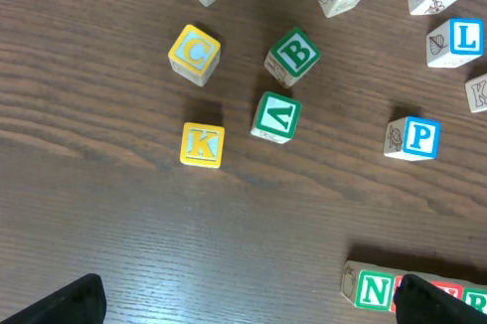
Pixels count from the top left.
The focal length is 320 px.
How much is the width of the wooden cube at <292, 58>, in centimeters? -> 3.9 centimeters
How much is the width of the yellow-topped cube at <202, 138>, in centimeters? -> 2.9 centimeters
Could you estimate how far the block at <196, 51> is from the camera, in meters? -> 0.241 meters
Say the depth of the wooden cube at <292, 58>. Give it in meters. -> 0.248 meters
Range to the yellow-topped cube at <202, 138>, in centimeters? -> 24.0 centimeters
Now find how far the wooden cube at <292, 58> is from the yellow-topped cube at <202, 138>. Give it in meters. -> 0.093 meters
